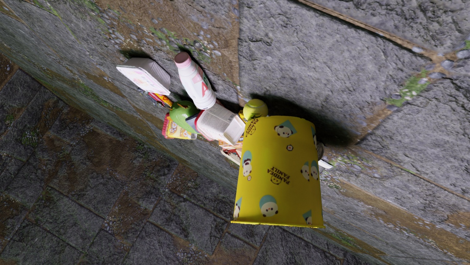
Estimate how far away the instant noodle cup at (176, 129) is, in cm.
140.2
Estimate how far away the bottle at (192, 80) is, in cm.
91.9
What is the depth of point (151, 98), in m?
1.300
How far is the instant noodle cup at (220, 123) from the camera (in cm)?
104.5
